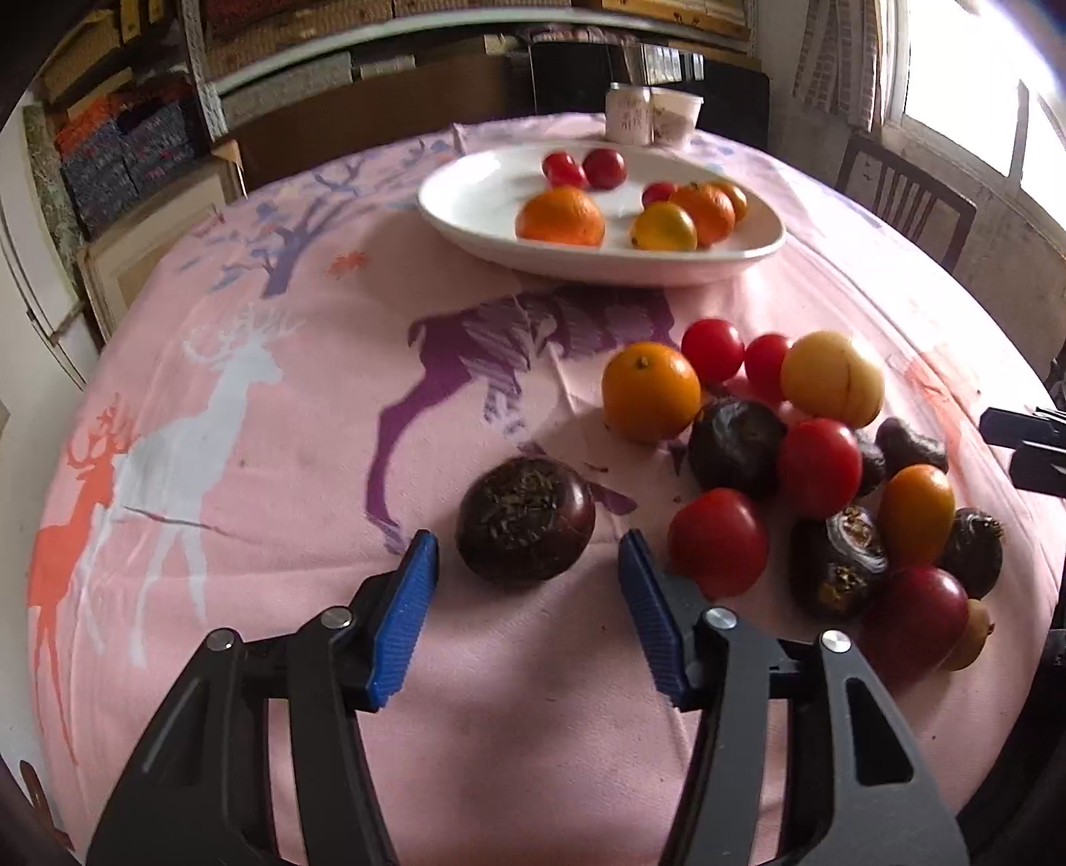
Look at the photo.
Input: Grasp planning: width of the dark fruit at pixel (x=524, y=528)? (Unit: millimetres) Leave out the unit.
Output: 40
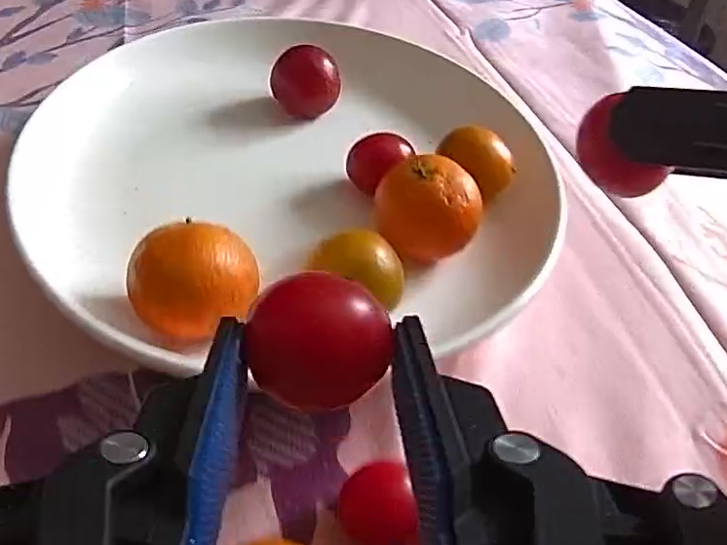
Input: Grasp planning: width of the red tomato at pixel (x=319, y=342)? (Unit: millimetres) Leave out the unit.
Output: 29
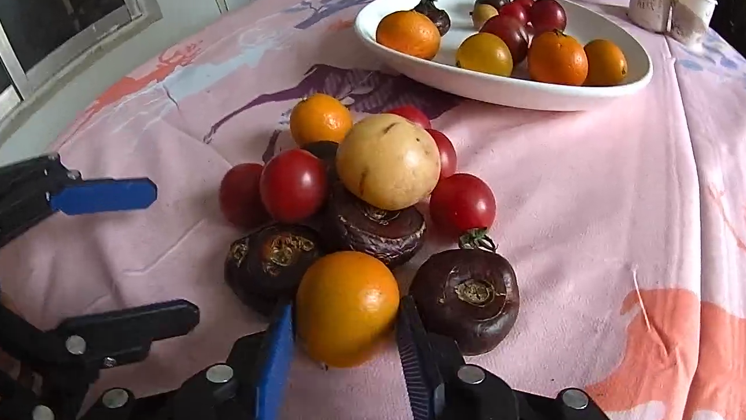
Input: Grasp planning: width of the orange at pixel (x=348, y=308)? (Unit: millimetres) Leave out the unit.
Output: 34
